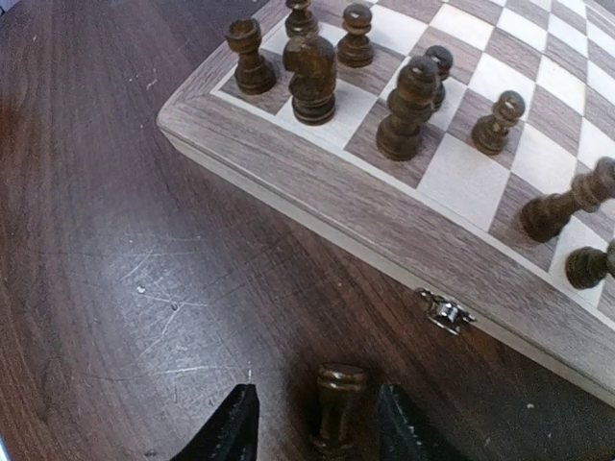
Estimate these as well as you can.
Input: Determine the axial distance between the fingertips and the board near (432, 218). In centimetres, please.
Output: 3.8
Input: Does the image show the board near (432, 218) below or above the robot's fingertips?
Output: above
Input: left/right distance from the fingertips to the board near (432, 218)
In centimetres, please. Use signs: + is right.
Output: 4.0
